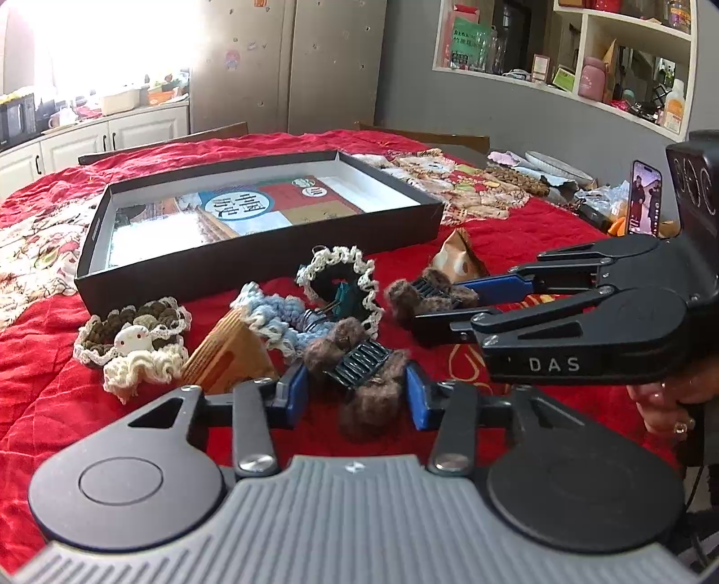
the spot at pixel (595,352) z distance from camera (cm): 10
the spot at pixel (546,374) distance from viewpoint (cm): 11
lens-to-spot at pixel (280,126) distance (cm): 140
distance camera to the spot at pixel (485,11) (cm): 106
depth order the spot at pixel (353,224) vs the spot at pixel (277,86) - farther: spot at pixel (277,86)
the spot at pixel (610,298) camera range (cm): 11
